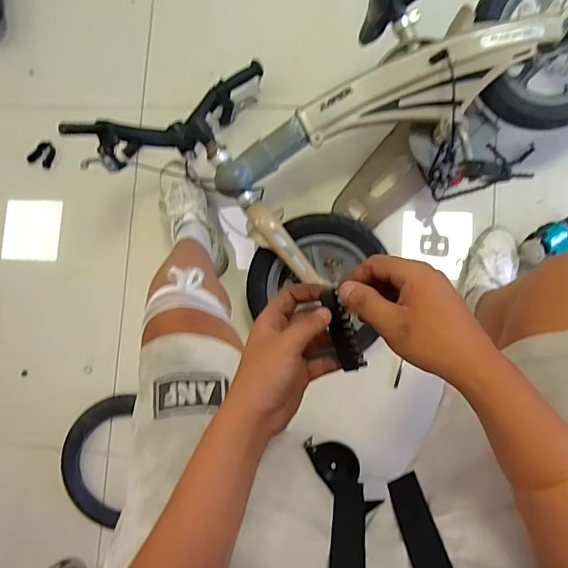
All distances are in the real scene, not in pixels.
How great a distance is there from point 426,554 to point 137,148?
1.027 m

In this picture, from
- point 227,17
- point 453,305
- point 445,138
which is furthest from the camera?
point 227,17

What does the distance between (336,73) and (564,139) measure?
512mm

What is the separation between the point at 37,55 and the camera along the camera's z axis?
1176 millimetres

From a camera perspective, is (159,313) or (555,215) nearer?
(159,313)

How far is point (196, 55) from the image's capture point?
3.718 feet

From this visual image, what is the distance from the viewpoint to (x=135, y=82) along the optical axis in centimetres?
113.2

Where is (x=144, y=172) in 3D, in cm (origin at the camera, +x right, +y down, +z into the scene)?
(-31.5, -24.7, 107.4)

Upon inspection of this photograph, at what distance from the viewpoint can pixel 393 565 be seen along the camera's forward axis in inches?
14.12

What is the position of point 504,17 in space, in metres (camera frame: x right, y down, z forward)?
(0.383, -0.454, 0.817)

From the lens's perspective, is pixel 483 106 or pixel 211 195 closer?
pixel 483 106

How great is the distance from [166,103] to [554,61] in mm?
810

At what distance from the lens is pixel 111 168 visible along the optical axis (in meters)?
0.862

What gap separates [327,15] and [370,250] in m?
0.590

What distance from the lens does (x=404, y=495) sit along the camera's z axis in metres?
0.414

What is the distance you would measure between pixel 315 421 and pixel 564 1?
0.846 m

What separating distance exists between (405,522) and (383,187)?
2.384 feet

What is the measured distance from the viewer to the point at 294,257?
86.7cm

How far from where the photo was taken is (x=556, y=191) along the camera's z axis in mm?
940

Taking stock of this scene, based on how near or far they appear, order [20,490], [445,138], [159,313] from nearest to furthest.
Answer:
[159,313] → [445,138] → [20,490]

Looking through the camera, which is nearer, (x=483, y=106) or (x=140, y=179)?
(x=483, y=106)

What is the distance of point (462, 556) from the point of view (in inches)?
13.46

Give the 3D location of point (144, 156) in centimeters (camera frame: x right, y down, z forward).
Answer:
(-31.4, -28.3, 107.7)
